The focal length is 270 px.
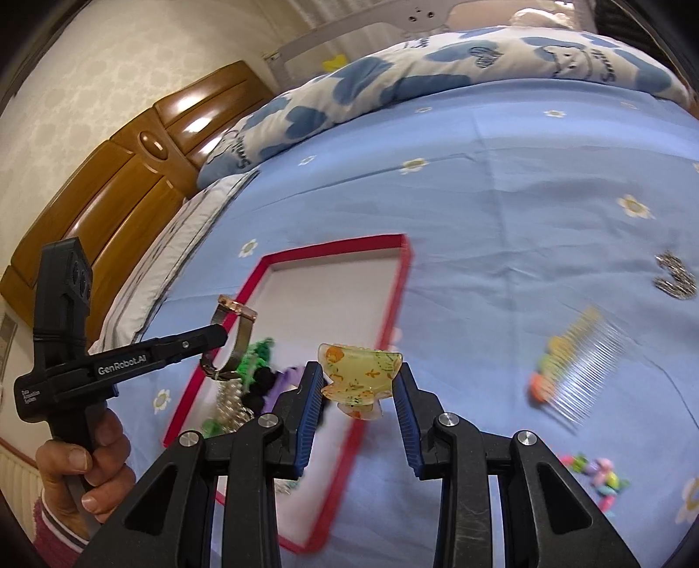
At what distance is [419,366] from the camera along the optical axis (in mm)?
196

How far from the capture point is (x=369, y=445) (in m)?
0.171

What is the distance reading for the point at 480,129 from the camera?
1.207 ft

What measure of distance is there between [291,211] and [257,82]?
1.472 metres

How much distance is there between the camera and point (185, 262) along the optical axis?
593 millimetres

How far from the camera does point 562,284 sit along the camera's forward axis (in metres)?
0.175

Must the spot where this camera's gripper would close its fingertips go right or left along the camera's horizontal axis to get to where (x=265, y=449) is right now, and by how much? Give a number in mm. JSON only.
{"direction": "left", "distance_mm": 28}

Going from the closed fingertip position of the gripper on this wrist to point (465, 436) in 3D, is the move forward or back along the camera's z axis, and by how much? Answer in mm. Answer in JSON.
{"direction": "back", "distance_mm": 62}

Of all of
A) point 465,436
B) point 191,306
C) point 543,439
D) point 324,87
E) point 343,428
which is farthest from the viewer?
point 324,87

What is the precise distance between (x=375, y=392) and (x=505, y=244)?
0.196 metres

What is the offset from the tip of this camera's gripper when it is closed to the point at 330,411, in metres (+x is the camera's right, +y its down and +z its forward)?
(-0.021, 0.051, 0.070)

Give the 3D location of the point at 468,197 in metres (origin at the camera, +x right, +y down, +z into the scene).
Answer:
(0.134, -0.122, 0.282)

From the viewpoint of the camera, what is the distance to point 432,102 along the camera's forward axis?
1.798 feet

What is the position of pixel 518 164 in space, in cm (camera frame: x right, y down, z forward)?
(21.6, -18.0, 27.6)

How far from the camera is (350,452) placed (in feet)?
0.511

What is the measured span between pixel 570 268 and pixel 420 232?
164 mm

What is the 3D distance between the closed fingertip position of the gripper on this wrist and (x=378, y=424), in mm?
74

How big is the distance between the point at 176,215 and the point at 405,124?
86.5 centimetres

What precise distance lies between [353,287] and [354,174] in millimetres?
265

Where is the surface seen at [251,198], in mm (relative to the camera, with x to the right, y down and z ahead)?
(-270, -265, 631)

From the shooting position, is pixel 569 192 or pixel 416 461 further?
pixel 569 192

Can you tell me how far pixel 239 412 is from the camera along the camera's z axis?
8.19 inches

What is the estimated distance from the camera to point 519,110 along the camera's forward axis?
366 mm

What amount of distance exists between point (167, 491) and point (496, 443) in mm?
100

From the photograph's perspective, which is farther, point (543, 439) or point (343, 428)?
point (343, 428)

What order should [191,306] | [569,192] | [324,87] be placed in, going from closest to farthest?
[569,192], [191,306], [324,87]

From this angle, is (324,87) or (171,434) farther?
(324,87)
